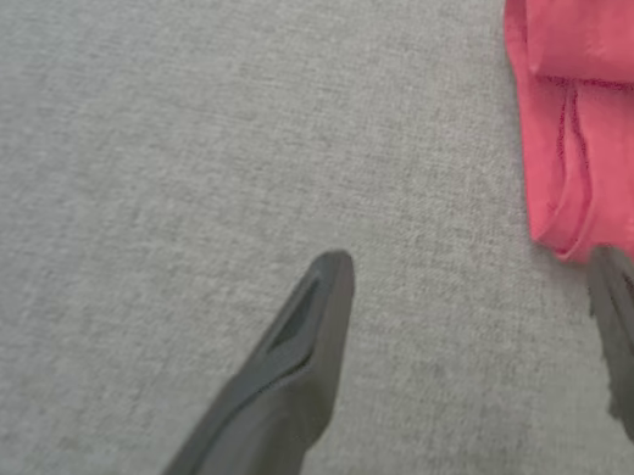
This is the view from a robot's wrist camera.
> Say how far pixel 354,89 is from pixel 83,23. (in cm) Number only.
8.1
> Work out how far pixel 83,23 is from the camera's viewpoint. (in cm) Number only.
19.0
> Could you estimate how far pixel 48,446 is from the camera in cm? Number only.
12.6
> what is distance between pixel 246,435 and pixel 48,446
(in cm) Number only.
6.8
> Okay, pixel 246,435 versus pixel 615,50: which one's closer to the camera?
pixel 246,435
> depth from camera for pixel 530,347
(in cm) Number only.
13.0
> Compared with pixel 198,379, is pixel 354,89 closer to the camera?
no
